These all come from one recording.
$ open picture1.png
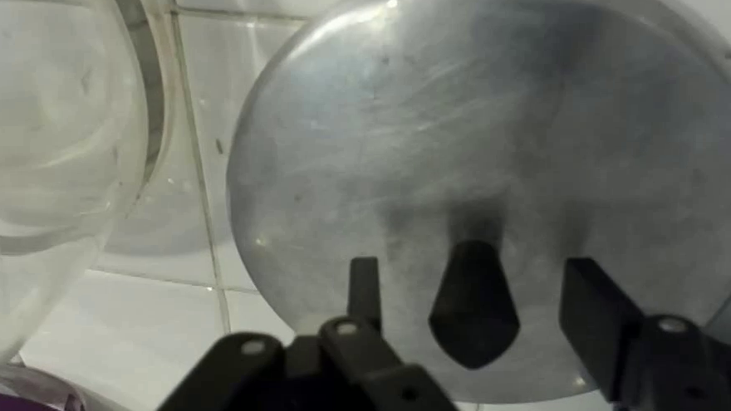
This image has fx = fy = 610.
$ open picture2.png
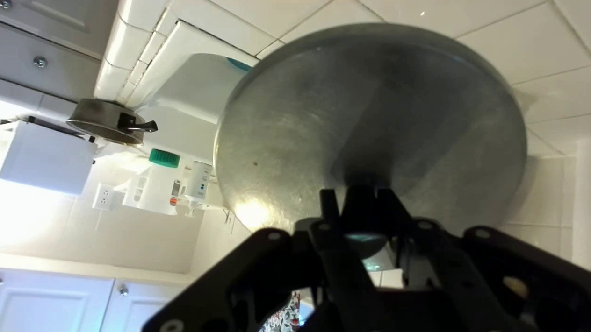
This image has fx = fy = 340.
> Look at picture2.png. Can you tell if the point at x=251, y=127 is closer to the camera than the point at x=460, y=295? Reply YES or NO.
NO
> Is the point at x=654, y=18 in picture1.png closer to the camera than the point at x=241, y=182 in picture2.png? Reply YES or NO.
YES
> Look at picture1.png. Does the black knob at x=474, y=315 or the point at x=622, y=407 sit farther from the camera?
the black knob at x=474, y=315
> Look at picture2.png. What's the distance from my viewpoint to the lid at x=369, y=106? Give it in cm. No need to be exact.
about 15 centimeters
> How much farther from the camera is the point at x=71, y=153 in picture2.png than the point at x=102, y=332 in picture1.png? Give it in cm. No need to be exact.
92 centimeters
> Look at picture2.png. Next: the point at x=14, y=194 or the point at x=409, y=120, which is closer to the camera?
the point at x=409, y=120
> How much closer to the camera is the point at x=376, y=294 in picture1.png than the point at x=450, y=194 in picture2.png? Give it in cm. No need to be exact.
3 centimeters
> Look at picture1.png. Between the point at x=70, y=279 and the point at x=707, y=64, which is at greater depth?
the point at x=70, y=279
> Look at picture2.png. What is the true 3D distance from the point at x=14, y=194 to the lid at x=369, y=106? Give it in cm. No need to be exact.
about 201 centimeters
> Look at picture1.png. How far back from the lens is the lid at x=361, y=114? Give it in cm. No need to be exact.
about 16 centimeters
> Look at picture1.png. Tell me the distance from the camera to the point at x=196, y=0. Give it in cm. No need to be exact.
about 17 centimeters
